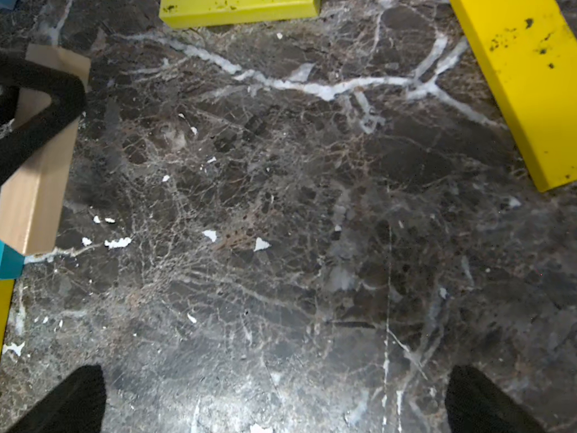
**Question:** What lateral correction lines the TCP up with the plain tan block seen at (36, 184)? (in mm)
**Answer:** left 114

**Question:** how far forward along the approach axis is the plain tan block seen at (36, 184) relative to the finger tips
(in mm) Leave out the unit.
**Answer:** 94

